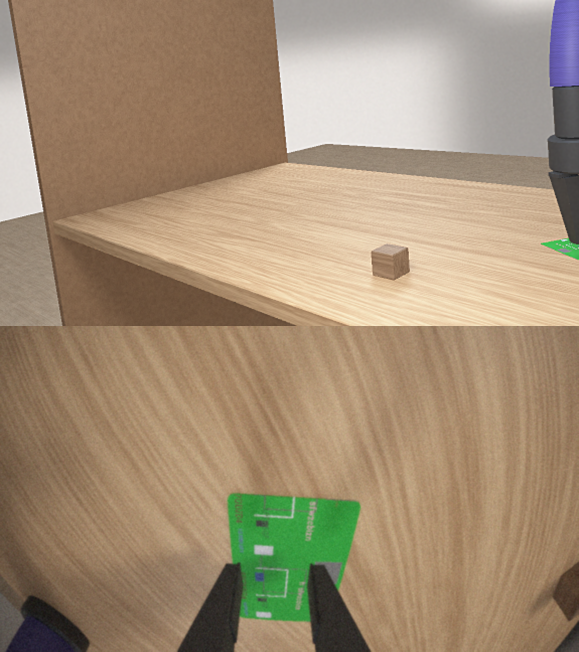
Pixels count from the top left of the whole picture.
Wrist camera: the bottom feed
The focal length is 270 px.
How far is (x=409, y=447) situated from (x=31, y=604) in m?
0.335

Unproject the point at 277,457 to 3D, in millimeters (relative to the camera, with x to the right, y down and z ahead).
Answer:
(-4, -11, 96)

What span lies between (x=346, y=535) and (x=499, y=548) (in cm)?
10.0

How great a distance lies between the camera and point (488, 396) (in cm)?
8.1

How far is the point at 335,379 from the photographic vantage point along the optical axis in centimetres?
8.2

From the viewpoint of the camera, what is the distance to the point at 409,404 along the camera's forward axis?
0.279ft

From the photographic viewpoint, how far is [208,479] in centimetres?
10.1

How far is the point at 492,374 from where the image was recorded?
0.076m

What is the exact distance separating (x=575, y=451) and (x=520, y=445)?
0.057 meters

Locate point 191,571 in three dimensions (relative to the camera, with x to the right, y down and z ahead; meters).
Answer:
(-0.051, 0.042, 0.126)

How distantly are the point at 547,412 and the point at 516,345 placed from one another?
0.040 metres

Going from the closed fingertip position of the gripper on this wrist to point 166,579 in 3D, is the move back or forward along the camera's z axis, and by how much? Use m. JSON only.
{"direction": "forward", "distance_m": 0.026}

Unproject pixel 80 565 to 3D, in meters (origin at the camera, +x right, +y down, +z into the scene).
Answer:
(-0.137, 0.050, 0.132)

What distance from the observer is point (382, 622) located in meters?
0.149

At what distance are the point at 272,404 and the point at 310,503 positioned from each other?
41 mm

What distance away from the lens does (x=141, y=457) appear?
96 mm

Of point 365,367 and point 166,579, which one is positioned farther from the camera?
point 166,579

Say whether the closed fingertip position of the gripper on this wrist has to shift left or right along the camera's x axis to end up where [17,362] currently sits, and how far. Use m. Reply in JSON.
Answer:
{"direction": "left", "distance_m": 0.127}

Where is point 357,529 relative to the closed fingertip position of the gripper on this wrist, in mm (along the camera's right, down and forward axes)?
(35, -17, 7)

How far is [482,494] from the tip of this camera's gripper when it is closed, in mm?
102

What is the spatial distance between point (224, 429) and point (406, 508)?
0.080 m

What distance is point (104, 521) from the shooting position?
4.43 inches

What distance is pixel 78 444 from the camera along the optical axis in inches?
3.63
